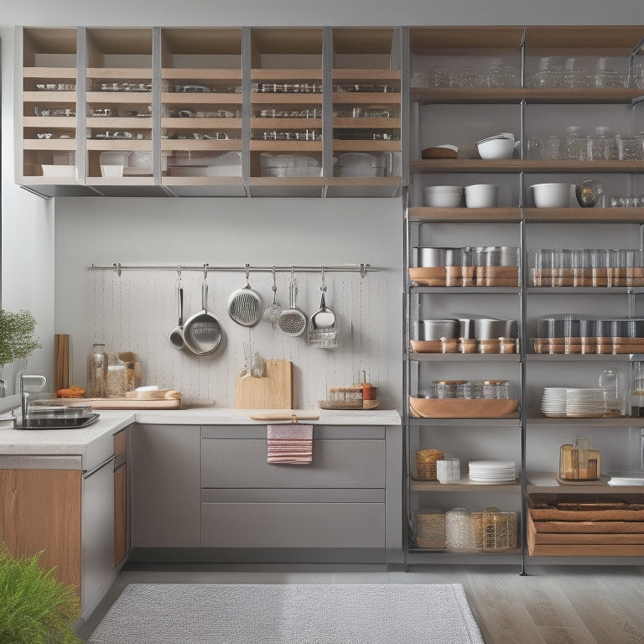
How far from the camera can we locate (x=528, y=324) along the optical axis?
4.24 meters

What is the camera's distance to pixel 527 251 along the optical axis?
418 cm

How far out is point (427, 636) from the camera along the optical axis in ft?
10.0

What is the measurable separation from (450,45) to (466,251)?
116 centimetres

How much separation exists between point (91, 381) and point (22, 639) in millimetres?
2754

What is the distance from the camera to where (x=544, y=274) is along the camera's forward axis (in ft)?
12.8

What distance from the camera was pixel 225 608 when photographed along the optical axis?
3.34 m

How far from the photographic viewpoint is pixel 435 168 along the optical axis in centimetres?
398

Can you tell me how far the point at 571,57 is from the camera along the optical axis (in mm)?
4211

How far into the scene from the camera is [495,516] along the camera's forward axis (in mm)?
3871

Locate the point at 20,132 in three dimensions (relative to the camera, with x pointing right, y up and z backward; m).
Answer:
(-1.52, 0.95, -3.85)

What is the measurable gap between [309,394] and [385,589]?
1.19 m

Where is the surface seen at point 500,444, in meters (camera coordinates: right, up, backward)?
(0.99, -0.68, -4.25)

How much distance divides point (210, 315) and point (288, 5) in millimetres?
1706

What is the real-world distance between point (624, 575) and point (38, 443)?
2870 millimetres

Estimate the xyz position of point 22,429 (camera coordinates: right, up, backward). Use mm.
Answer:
(-1288, -463, -3279)

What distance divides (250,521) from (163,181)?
1.79 m

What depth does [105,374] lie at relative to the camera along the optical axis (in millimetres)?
4273
